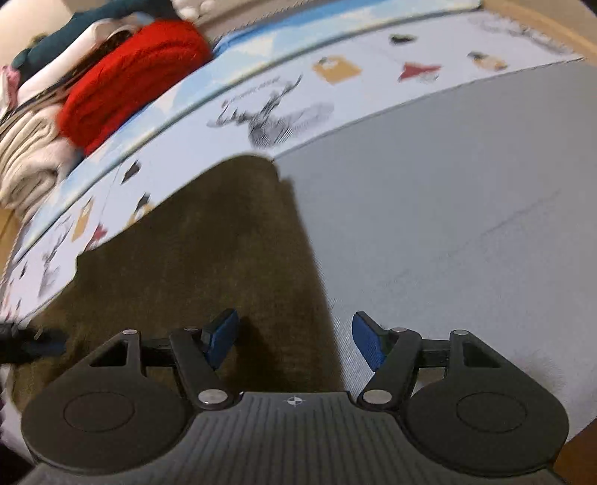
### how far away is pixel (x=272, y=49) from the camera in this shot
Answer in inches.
22.9 in.

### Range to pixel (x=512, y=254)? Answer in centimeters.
17.4 cm.

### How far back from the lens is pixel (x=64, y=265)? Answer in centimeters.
46.2 cm.

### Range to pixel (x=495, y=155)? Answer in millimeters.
223 mm.

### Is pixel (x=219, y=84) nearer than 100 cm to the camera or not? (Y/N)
Y.

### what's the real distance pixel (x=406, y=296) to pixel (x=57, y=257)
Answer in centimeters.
72.4 cm.

